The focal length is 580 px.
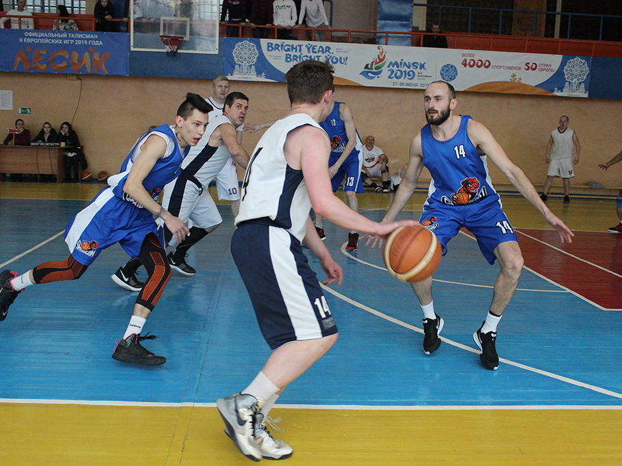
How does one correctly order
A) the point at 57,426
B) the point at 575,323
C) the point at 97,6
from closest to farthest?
the point at 57,426 < the point at 575,323 < the point at 97,6

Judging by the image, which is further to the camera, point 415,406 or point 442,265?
point 442,265

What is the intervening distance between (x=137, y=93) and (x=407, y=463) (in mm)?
14320

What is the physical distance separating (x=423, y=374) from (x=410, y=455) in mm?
1010

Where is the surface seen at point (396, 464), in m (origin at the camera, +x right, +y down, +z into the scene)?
(0.38, 1.03, 2.56)

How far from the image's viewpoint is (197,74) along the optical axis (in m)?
14.5

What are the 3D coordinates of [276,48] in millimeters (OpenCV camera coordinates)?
(-872, -4612, 14493)

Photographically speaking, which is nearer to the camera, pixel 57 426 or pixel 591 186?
pixel 57 426

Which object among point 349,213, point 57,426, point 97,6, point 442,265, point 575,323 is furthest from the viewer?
point 97,6

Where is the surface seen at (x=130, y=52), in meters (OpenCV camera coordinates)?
(-4.45, -4.47, 14.28)

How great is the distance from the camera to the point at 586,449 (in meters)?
2.76

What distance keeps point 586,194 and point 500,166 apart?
13824 mm

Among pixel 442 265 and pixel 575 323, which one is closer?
pixel 575 323

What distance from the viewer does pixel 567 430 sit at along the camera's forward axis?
116 inches

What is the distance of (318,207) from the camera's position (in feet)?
7.71

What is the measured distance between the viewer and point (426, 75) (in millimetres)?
14910

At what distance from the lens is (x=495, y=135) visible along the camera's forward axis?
1617 centimetres

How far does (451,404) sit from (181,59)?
13.0 meters

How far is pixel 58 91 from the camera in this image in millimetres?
15005

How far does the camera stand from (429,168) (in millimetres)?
4074

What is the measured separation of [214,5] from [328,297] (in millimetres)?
10815

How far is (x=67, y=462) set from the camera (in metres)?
2.47

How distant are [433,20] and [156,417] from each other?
18.4 m
